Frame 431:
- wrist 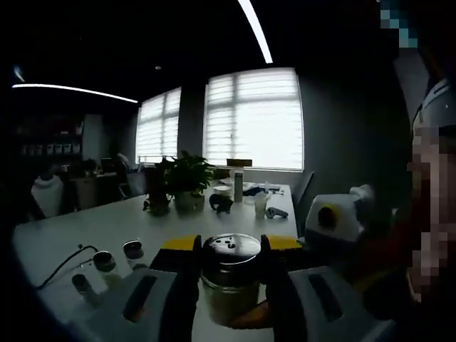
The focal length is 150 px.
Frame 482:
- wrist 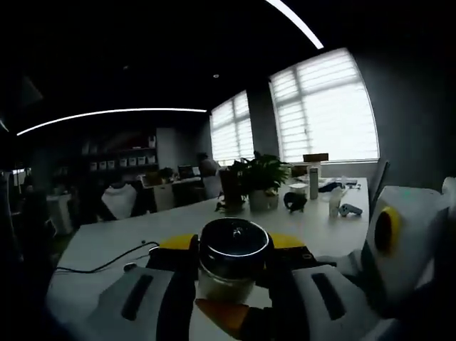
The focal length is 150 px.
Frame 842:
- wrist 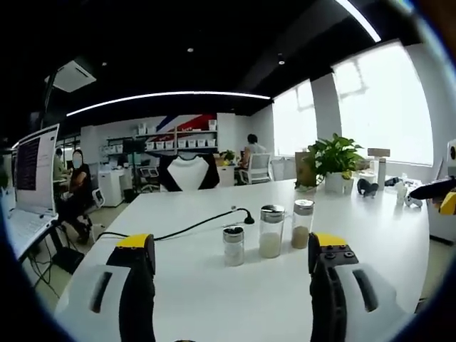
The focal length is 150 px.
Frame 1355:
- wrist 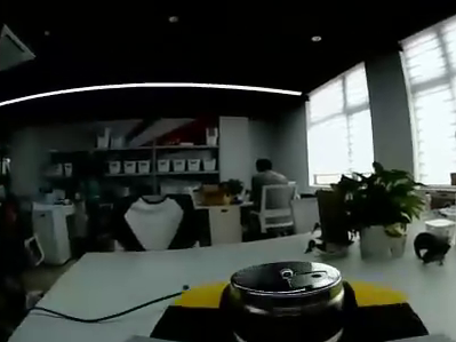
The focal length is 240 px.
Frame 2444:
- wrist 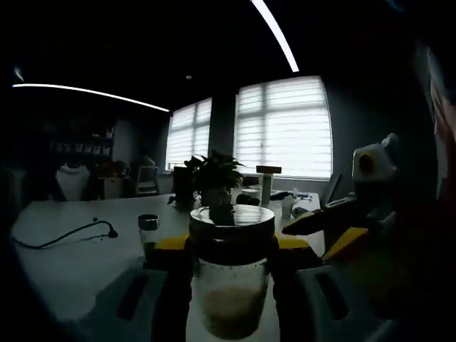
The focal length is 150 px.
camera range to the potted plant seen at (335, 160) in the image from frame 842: 0.74 m
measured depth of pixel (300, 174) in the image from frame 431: 2.10 m
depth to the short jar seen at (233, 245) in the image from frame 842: 0.28 m
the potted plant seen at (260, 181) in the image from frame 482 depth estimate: 0.89 m
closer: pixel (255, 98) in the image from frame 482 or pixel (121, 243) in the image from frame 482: Pixel (121, 243) in the image from frame 482
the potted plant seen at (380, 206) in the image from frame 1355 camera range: 0.74 m
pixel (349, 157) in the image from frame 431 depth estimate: 1.69 m
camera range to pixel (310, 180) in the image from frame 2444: 2.04 m
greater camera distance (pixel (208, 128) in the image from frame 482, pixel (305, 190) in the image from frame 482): Pixel (208, 128) in the image from frame 482
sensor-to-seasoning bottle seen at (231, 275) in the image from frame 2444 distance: 0.07 m
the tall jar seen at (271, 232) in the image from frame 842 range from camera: 0.30 m
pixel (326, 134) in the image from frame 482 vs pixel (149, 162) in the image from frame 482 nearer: Pixel (326, 134) in the image from frame 482
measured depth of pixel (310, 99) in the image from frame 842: 2.67 m
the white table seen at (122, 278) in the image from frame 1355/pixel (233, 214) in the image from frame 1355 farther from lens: Pixel (233, 214) in the image from frame 1355
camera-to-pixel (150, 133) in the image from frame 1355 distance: 5.06 m
